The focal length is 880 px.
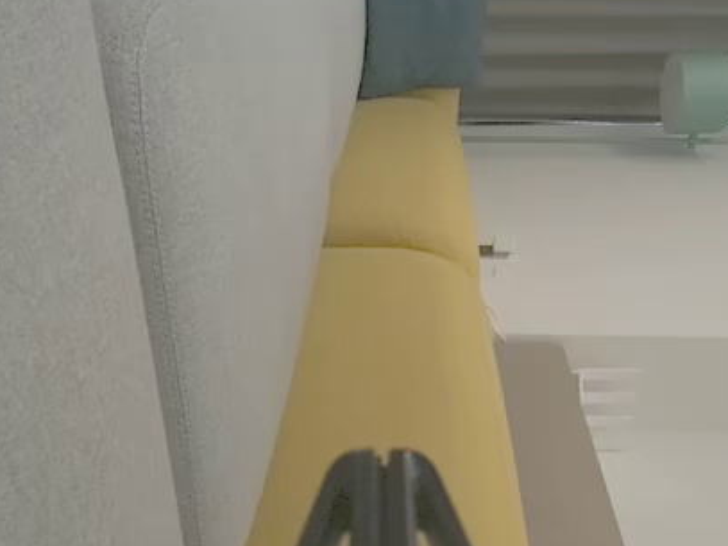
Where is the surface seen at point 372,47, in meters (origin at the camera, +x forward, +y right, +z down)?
(2.750, 0.027, -0.668)

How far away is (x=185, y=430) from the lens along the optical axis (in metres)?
0.69

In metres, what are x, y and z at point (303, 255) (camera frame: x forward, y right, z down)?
(1.149, -0.079, -0.021)

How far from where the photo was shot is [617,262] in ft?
8.23

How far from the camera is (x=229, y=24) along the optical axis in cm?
78.9

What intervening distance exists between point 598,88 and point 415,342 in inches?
106.03

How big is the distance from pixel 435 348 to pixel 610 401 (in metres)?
0.93

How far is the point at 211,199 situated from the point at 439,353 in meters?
0.75

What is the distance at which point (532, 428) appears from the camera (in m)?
1.74

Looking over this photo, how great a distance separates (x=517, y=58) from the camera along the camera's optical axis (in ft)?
12.29

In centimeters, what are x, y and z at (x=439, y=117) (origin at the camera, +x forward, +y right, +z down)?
(271.5, 22.5, -45.9)

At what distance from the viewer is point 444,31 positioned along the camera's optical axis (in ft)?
9.27

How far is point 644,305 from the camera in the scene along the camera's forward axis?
7.372 feet

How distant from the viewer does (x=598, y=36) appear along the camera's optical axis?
3706mm

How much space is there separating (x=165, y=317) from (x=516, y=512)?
0.61m

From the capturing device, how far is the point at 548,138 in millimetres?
3637

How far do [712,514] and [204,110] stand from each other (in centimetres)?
165.7

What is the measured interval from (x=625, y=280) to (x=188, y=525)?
1888 millimetres
